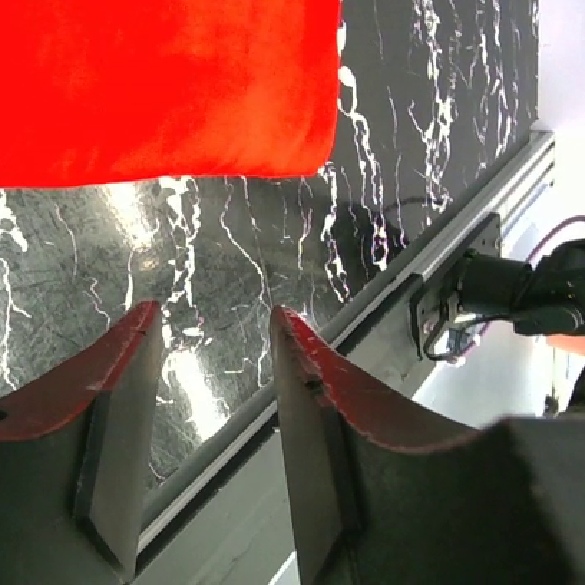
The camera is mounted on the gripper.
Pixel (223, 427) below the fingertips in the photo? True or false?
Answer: True
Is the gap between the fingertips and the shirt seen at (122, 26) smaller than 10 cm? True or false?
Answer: False
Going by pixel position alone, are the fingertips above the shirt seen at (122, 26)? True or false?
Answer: False
